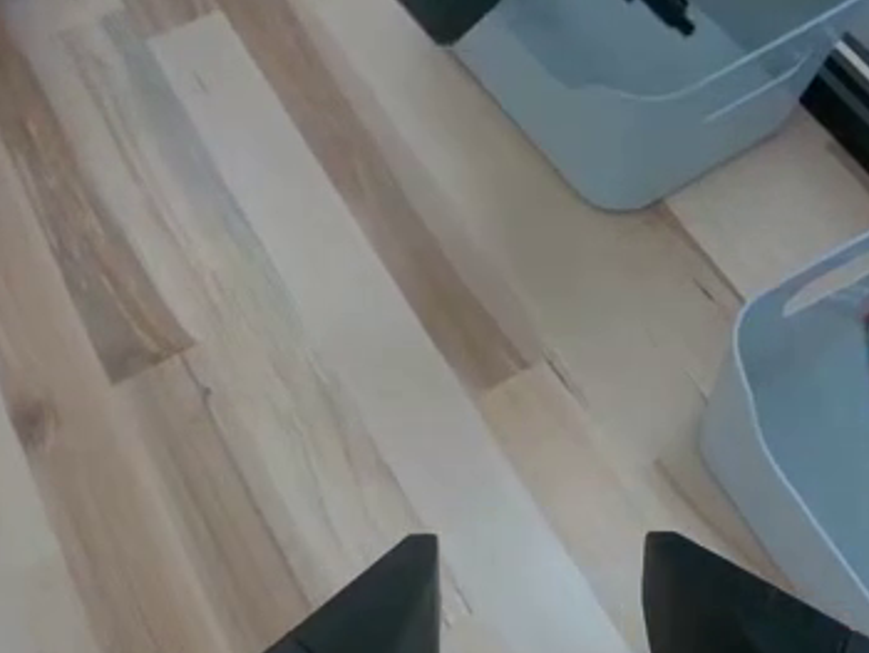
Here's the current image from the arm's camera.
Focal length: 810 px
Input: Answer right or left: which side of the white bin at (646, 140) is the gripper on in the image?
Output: left
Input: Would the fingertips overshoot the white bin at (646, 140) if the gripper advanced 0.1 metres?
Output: no
